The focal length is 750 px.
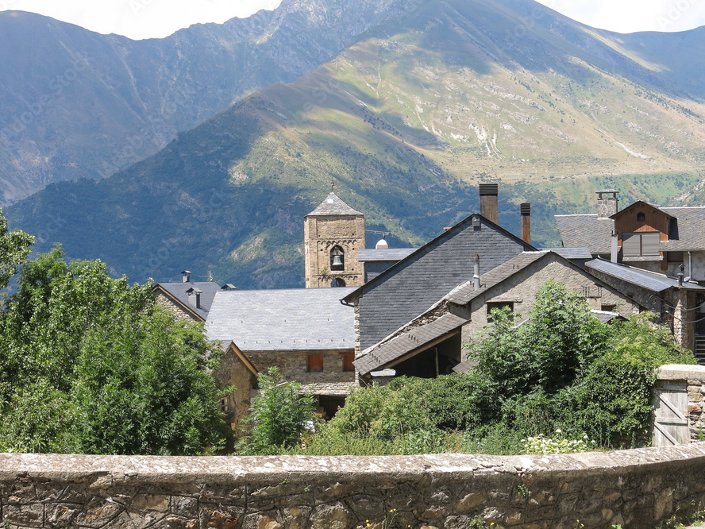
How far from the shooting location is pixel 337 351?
38.9m

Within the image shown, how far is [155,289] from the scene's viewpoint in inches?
1955

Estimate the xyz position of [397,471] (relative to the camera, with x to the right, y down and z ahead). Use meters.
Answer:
(0.33, 1.53, 5.56)

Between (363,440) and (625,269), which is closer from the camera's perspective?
(363,440)

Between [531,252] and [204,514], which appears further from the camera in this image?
[531,252]

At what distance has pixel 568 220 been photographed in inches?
2041

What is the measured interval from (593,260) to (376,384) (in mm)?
16334

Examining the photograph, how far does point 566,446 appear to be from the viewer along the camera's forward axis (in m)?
8.51

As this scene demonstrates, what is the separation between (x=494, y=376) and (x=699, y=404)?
110 inches

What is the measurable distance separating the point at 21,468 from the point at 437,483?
2.96 m

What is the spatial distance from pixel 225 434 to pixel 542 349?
868 centimetres

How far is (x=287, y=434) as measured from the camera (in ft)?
51.2

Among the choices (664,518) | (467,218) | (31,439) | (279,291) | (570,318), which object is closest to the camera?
(664,518)

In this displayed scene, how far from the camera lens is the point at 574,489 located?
19.9 ft

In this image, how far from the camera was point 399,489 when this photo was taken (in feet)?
18.3

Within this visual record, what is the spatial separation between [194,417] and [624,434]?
6913 millimetres

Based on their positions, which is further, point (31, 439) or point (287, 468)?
point (31, 439)

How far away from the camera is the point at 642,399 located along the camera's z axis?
387 inches

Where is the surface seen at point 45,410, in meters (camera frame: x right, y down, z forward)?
(-5.74, 2.72, 14.08)

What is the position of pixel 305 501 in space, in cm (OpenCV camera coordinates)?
(-34, 171, 543)

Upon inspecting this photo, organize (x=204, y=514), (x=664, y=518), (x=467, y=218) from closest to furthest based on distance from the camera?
1. (x=204, y=514)
2. (x=664, y=518)
3. (x=467, y=218)

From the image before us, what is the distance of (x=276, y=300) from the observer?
43591mm

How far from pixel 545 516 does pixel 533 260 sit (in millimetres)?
17486
